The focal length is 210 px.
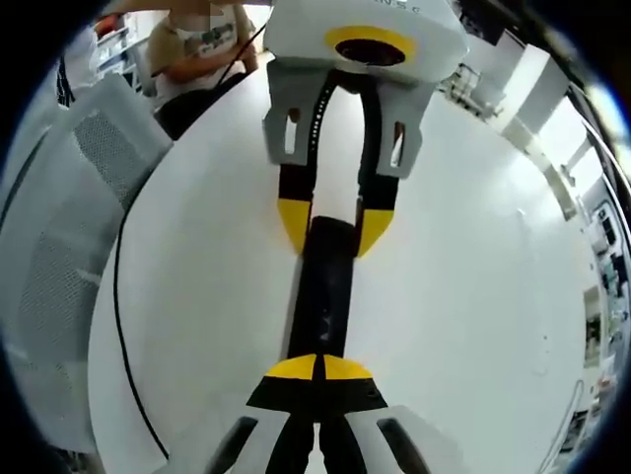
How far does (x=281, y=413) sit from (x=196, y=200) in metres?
0.190

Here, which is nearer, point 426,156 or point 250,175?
point 250,175

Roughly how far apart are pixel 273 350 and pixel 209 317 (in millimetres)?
54

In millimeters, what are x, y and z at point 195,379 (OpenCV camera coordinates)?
(-90, 94, 116)

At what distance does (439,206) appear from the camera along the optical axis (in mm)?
205

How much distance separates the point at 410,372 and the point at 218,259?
0.180 metres

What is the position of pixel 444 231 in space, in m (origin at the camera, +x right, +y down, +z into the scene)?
(0.137, -0.024, 0.192)

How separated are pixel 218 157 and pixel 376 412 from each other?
25.2 cm

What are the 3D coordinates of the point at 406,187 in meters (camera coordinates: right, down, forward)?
(0.101, -0.075, 0.209)

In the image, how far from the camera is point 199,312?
0.449 ft

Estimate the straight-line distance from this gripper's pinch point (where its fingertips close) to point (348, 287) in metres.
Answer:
0.037

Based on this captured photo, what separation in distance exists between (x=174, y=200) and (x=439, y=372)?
296 millimetres

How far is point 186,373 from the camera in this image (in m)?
0.116

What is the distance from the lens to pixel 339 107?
0.266 meters

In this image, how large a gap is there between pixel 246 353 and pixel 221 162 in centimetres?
18.9

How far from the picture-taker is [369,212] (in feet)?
0.415

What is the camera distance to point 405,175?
111mm

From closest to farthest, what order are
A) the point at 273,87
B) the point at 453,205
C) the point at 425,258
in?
the point at 273,87, the point at 425,258, the point at 453,205

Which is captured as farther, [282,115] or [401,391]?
[401,391]

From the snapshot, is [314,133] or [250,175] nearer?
[314,133]

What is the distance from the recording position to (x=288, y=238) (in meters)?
0.168

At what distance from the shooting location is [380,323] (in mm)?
150

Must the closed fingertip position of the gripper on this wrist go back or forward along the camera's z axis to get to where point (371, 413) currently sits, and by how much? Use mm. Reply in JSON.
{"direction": "back", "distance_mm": 78}

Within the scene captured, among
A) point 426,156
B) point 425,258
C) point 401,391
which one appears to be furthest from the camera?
point 426,156

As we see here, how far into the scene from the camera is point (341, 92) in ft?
0.966

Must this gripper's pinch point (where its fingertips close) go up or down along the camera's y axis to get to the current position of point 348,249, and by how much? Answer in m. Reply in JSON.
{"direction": "up", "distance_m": 0.059}

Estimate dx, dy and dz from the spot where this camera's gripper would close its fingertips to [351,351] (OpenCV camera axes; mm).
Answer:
(15, 15, 12)
